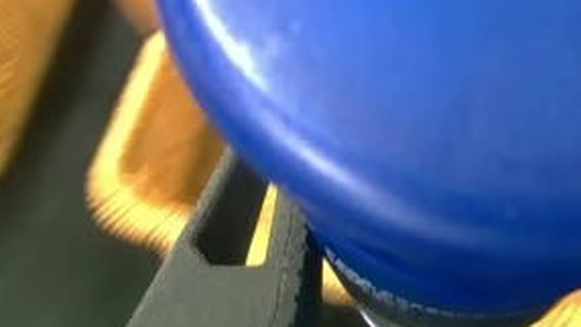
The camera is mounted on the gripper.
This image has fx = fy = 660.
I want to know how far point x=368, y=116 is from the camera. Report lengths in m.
~0.054 m
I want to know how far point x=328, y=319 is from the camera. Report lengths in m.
~0.313 m
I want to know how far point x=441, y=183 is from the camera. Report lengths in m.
~0.053 m
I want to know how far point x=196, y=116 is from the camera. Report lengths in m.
~0.336 m
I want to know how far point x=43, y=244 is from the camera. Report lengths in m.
~0.355 m
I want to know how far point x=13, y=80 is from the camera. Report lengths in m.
~0.373 m
